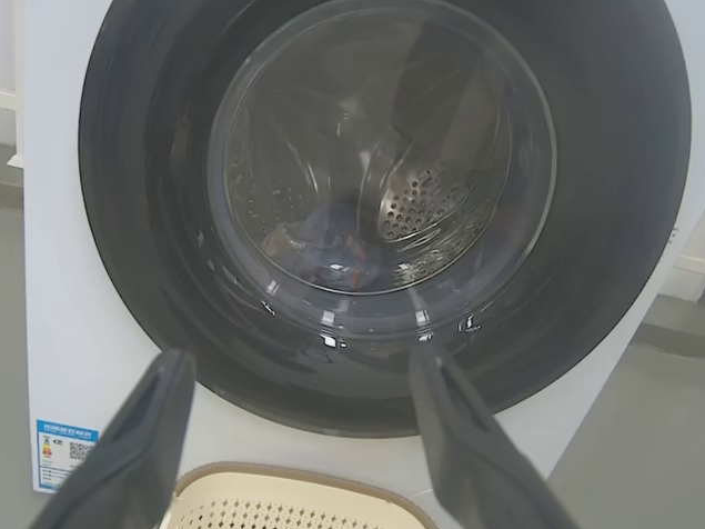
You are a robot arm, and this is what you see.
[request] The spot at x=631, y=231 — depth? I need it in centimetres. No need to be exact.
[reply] In camera coordinates, the spot at x=631, y=231 has a depth of 44 cm.
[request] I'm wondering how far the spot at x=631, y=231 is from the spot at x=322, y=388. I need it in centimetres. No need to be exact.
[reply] The actual distance between the spot at x=322, y=388 and the spot at x=631, y=231 is close to 29 cm.
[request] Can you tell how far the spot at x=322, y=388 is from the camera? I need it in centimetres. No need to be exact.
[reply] From where the picture was taken, the spot at x=322, y=388 is about 49 cm away.
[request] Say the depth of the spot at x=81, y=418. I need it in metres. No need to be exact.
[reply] Along the camera's viewing axis, the spot at x=81, y=418 is 0.54 m out.
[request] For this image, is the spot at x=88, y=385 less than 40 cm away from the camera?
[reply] No
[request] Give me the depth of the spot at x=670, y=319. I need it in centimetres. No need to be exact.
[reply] From the lens, the spot at x=670, y=319 is about 143 cm away.
